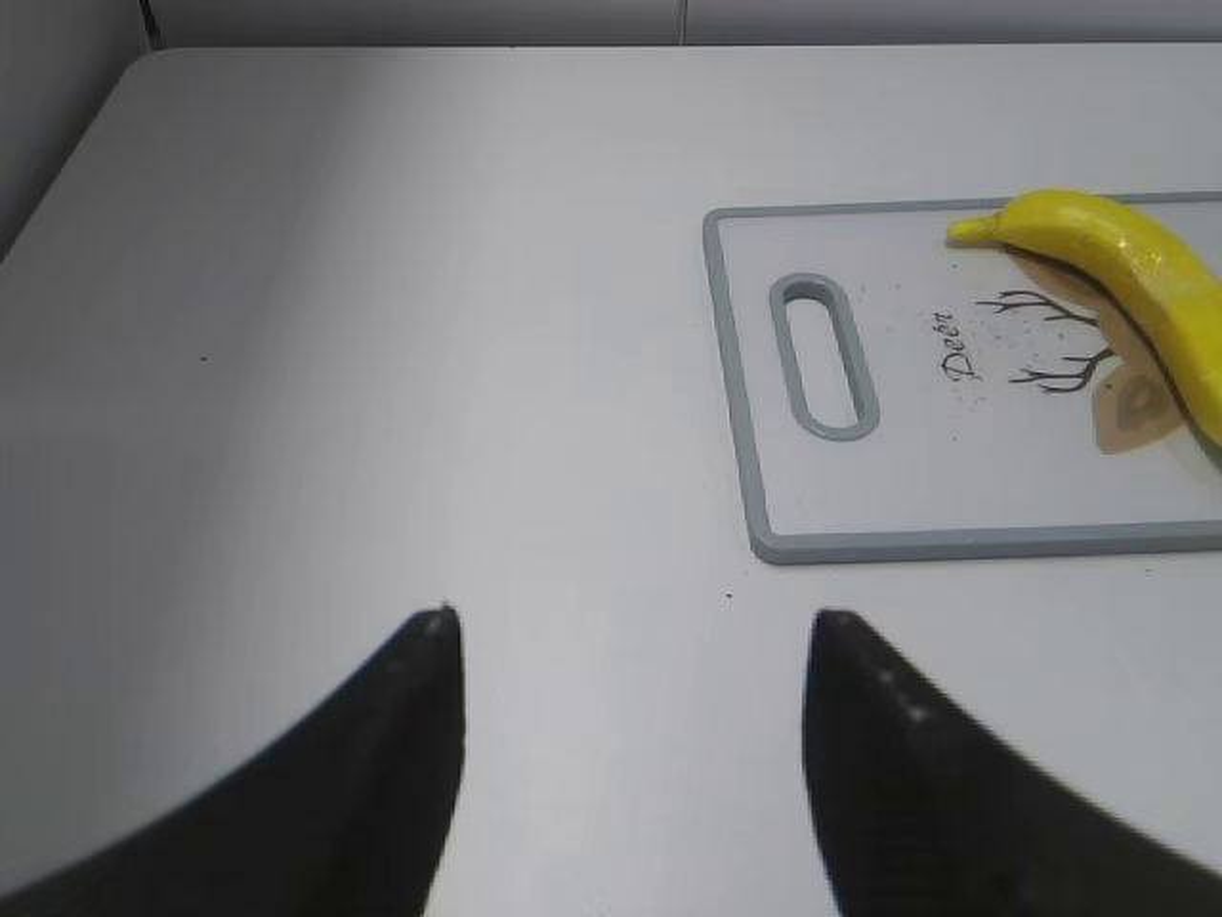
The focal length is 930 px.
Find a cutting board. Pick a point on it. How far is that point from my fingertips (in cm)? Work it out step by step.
Where the fingertips would meet: at (632, 684), depth ≈ 12.0 cm
Cutting board: at (936, 400), depth ≈ 44.0 cm
Ahead = object depth - fingertip depth = 44.0 - 12.0 = 32.0 cm
Right of the fingertips ≈ 14.8 cm
Down from the fingertips ≈ -4.7 cm
Distance = √(ahead² + right² + down²) = √(32.0² + 14.8² + (-4.7)²) = 35.6 cm
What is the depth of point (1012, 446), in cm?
42.3
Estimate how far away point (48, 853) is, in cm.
32.2
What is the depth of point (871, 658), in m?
0.10
